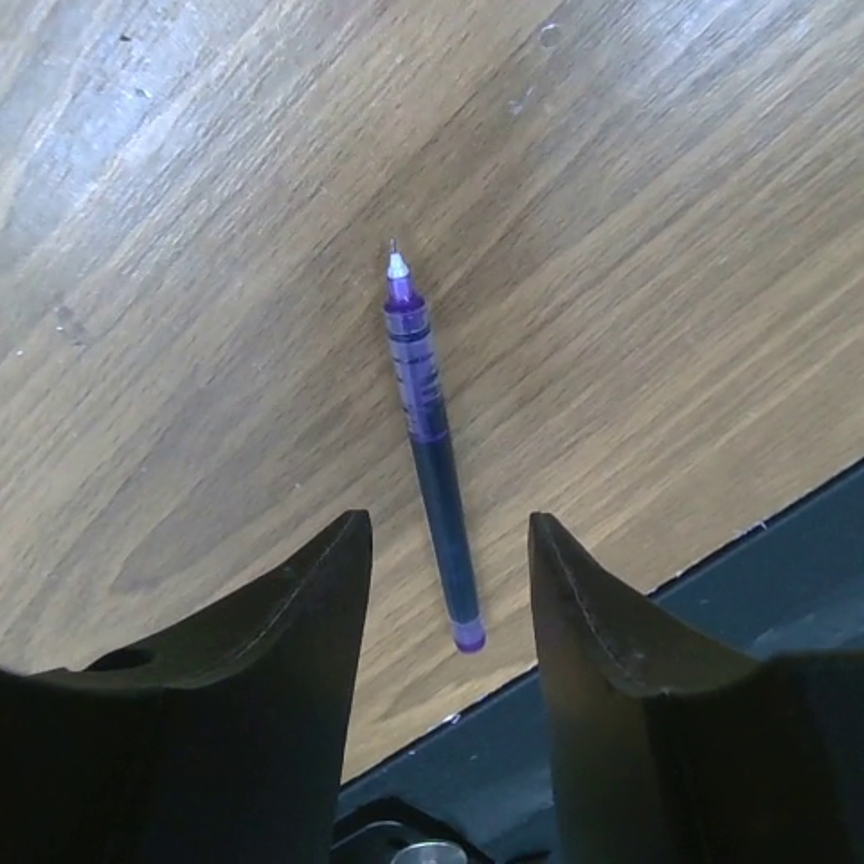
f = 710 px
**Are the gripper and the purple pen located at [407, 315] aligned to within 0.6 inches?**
no

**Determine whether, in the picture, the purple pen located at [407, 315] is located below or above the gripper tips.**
above

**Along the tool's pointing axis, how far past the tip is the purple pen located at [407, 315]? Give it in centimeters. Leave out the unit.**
3.4

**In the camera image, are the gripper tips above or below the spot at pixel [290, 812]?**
above

